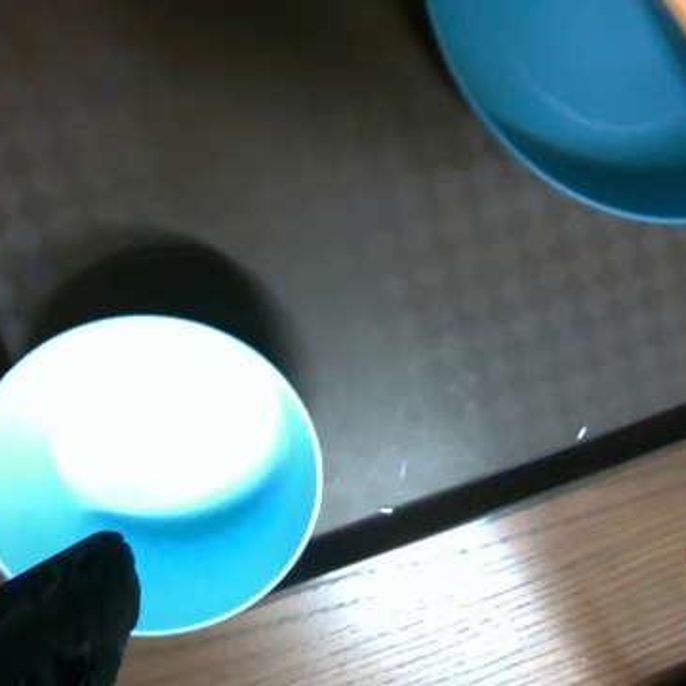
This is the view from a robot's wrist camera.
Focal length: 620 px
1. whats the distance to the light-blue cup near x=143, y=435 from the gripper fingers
The light-blue cup near x=143, y=435 sits 19.6 centimeters from the gripper's fingertips.
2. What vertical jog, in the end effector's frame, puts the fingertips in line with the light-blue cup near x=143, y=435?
The up/down offset of the light-blue cup near x=143, y=435 from the tool axis, in the gripper's own frame, is 7.5 centimeters down.
